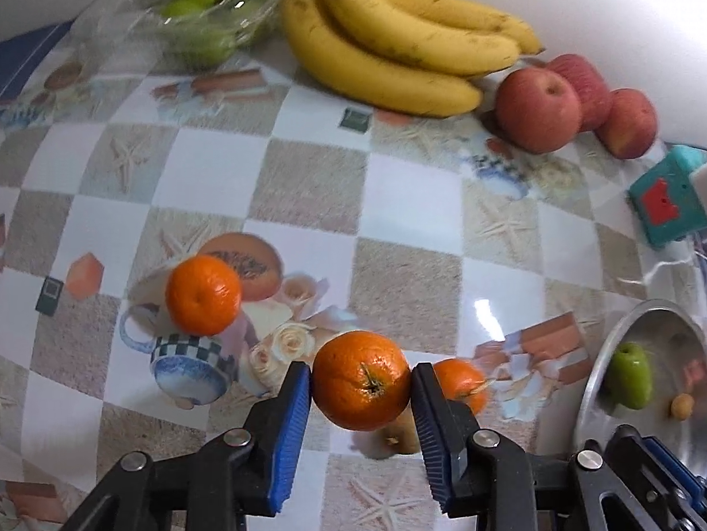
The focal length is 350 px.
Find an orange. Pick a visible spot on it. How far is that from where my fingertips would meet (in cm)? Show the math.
Where the fingertips would meet: pixel (355, 370), depth ≈ 13.1 cm
Orange: pixel (361, 375), depth ≈ 11.2 cm
Ahead = object depth - fingertip depth = 11.2 - 13.1 = -1.9 cm
Right of the fingertips ≈ 0.2 cm
Down from the fingertips ≈ -0.3 cm
Distance = √(ahead² + right² + down²) = √((-1.9)² + 0.2² + (-0.3)²) = 1.9 cm
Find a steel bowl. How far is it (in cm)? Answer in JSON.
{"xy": [658, 326], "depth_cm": 21.4}
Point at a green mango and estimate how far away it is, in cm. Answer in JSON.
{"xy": [629, 377], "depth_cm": 18.4}
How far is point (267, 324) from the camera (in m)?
0.19
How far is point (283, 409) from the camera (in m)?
0.09
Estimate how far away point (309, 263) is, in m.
0.20
